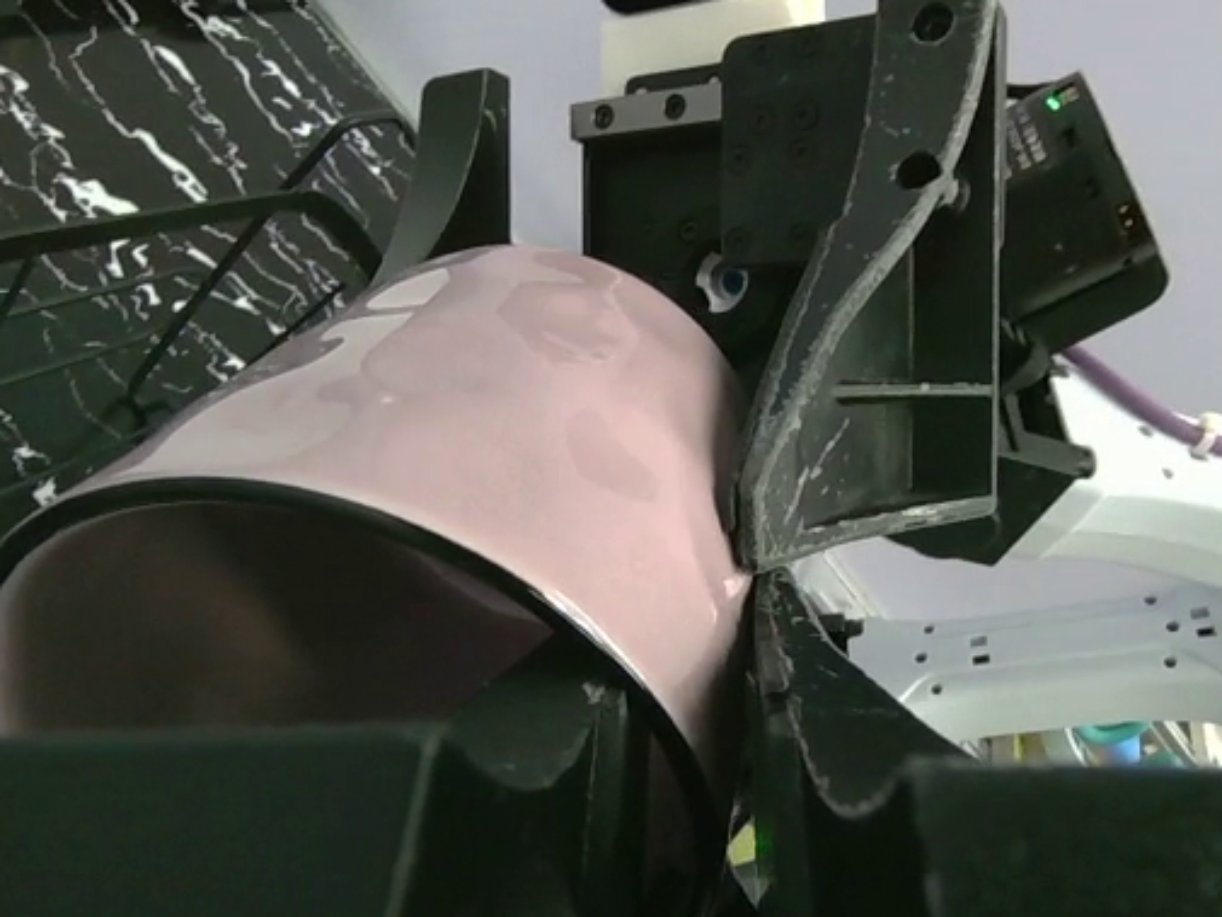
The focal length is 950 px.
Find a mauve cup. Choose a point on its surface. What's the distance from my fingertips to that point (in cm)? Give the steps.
Where the fingertips would meet: pixel (703, 579), depth ≈ 14.9 cm
Mauve cup: pixel (477, 470), depth ≈ 9.8 cm
Forward = object depth − fingertip depth = 9.8 − 14.9 = -5.1 cm
Right of the fingertips ≈ -2.3 cm
Down from the fingertips ≈ -1.8 cm
Total distance = √(forward² + right² + down²) = √((-5.1)² + (-2.3)² + (-1.8)²) = 5.9 cm
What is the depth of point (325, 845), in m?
0.032
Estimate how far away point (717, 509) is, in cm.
12.8
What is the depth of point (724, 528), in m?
0.128
